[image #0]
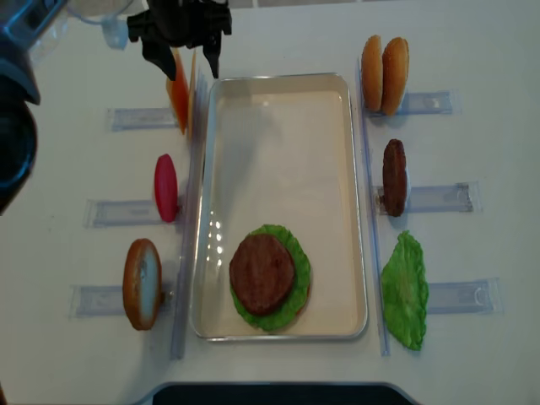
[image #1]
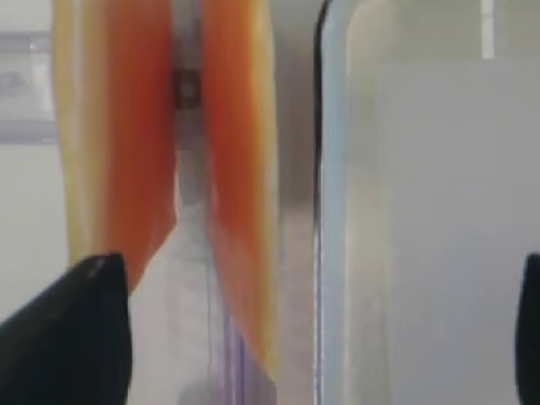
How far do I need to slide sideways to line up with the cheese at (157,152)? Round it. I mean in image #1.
left 4 centimeters
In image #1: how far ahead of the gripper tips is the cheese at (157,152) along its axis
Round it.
8 centimeters
